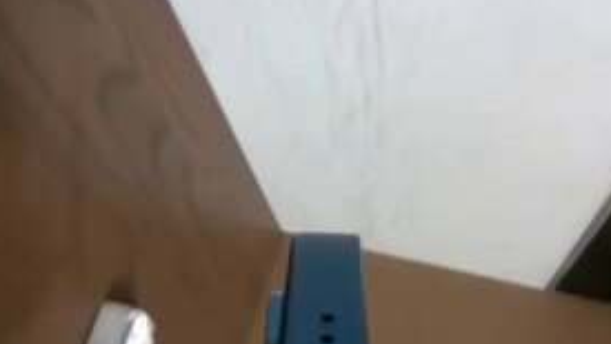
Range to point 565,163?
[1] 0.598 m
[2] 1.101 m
1
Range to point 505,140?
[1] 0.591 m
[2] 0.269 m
1
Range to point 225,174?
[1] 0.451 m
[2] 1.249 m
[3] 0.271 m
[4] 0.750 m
4
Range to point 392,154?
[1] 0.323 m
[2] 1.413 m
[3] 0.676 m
3
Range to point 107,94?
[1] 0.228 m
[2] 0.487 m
2
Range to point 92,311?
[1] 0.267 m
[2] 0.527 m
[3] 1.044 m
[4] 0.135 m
2
